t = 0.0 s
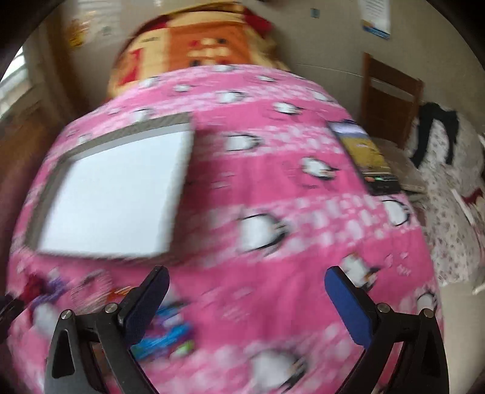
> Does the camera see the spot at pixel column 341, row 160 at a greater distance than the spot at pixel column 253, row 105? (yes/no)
No.
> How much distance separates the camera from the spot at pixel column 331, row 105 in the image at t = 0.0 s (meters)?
0.304 metres.
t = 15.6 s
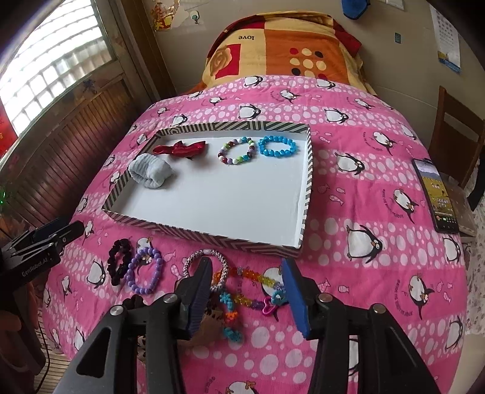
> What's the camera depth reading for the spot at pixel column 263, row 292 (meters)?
0.193 metres.
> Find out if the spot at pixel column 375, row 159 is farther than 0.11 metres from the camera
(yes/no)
Yes.
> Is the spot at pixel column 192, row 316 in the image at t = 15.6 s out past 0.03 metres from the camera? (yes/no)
Yes.
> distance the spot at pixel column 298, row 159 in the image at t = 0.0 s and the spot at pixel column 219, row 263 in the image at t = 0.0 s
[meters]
0.166 metres.
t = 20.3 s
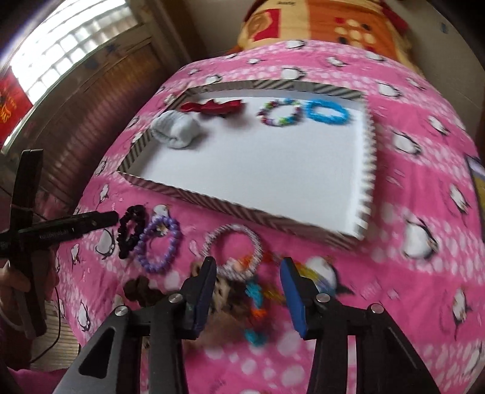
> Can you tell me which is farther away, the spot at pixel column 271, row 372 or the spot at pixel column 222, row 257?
The spot at pixel column 222, row 257.
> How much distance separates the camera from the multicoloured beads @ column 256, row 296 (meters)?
0.143 metres.
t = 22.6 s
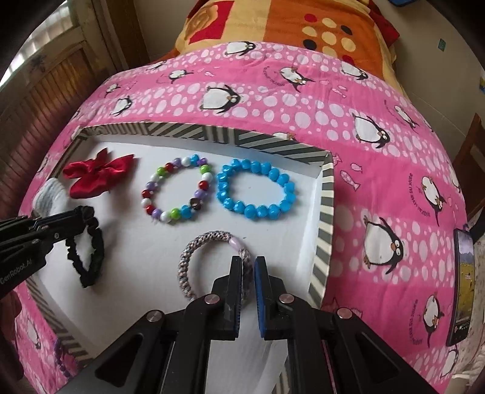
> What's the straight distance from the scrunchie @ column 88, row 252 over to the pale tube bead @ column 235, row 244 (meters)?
0.140 metres.
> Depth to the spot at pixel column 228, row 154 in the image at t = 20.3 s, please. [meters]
0.234 metres.
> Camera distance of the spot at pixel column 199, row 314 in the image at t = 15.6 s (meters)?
0.080 metres.
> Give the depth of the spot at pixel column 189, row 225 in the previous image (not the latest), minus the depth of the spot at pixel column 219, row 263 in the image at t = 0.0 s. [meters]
0.034 metres.
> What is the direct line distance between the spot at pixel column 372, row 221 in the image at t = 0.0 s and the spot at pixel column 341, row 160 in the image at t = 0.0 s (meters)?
0.101 metres.
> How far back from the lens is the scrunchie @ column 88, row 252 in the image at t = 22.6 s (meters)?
0.128 metres.
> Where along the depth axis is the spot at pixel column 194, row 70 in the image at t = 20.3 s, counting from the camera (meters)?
0.416 metres.
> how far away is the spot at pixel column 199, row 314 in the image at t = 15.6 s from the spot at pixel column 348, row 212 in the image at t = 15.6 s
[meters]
0.222 metres.
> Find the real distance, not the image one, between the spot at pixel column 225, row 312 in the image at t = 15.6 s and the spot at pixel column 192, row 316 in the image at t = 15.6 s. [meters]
0.126 metres.
